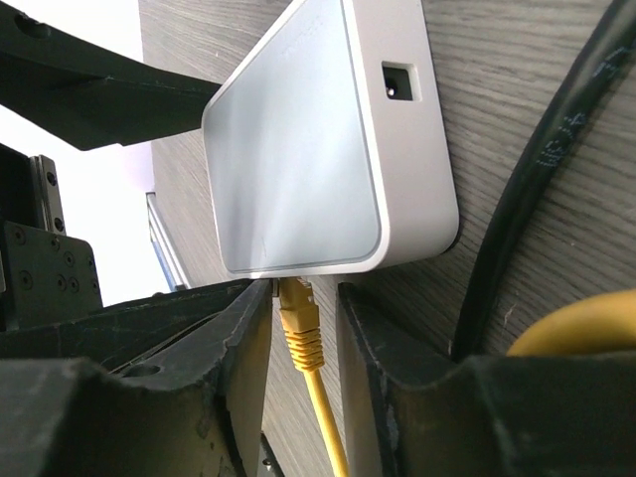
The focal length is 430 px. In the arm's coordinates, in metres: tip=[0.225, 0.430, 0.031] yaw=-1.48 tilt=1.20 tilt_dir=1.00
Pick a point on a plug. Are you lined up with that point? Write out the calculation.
Plug: pixel (298, 320)
Going straight down, the gripper lands at: (299, 288)
Error right in the picture: about 0.009 m
Error up in the picture: about -0.008 m
Picture right, in the arm's axes = (cos(yaw), sin(yaw)) = (cos(-1.48), sin(-1.48)) = (0.091, -0.996)
Picture up, in the arm's axes = (-sin(yaw), cos(yaw)) = (0.996, 0.091)
Move = error right * picture right + error up * picture up = 0.009 * (0.091, -0.996) + (-0.008) * (0.996, 0.091) = (-0.007, -0.010) m
New position = tip + move = (0.225, 0.430) + (-0.007, -0.010) = (0.218, 0.420) m
Length of the move = sqrt((-0.007)^2 + (-0.010)^2) = 0.012 m
Lined up (within 0.02 m)? 0.012 < 0.02, so yes
